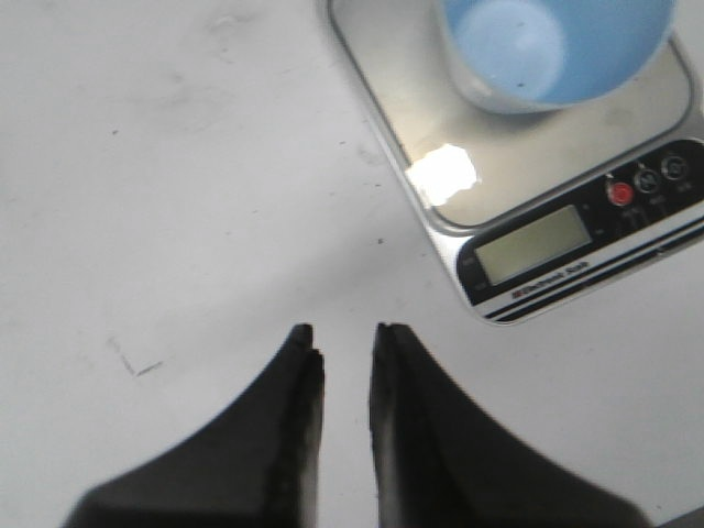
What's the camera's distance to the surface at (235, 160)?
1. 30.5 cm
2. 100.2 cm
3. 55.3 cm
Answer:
1.
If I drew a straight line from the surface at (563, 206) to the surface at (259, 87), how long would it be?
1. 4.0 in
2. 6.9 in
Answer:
2.
